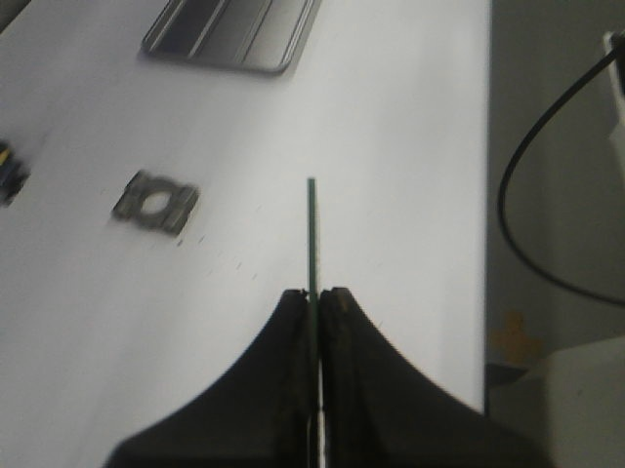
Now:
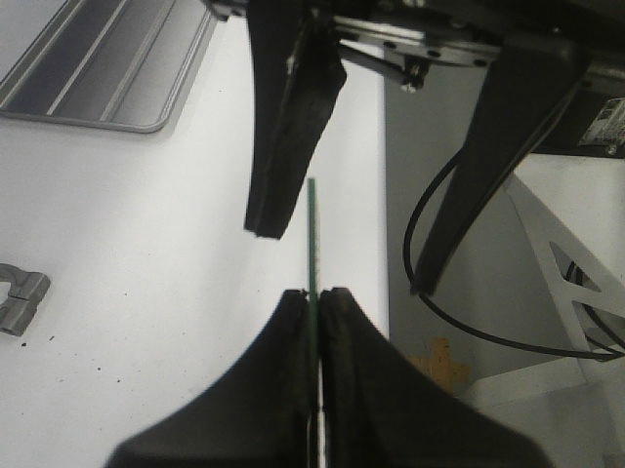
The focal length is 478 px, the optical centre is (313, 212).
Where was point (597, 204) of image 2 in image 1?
out of view
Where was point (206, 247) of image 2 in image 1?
[326, 176]
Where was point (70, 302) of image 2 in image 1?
[215, 212]
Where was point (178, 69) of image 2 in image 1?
[299, 18]
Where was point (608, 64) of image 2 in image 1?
moved
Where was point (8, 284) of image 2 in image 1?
[166, 195]
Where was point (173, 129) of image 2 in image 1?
[295, 72]
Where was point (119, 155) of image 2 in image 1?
[249, 93]
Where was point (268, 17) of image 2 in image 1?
moved
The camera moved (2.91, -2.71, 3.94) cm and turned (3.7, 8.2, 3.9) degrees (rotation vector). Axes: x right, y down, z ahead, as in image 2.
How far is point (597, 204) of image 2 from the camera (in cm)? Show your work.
Same point in image 1: out of view, so can't triangulate
Depth ≈ 38.7 cm
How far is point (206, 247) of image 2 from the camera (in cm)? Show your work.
Same point in image 1: (326, 176)
Lens distortion: small
Without the rotation = (326, 176) rotated by (-3.7, -8.2, -3.9) degrees = (256, 208)
Shift in x = 256 − 206 = 50 px
Pixels from centre = 256 − 313 = -57 px
Depth = (focal length × move right − pixels from centre × move ahead) ÷ shift = (478 × 2.91 − (-57) × 3.94) ÷ 50 = (1390.98 − (-224.58)) ÷ 50 = 1615.56 ÷ 50 = 32.3 cm
